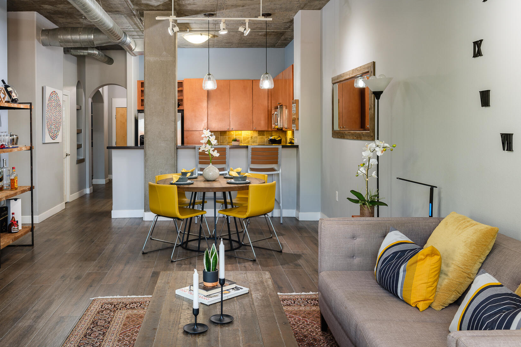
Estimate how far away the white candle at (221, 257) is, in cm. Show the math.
Edge pixels: (221, 239), (221, 280)
True size ≈ 20.2 cm
Size in pixels = 280 - 239 = 41 px
Focal length ≈ 480 px
Depth = focal length * true size / size in pixels = 480 * 20.2 / 41 = 236.5 cm
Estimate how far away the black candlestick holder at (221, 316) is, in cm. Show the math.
Edge pixels: (225, 278), (213, 323)
True size ≈ 21.8 cm
Size in pixels = sqrt((225 - 213)^2 + (323 - 278)^2) = 47 px
Depth = focal length * true size / size in pixels = 480 * 21.8 / 47 = 222.6 cm
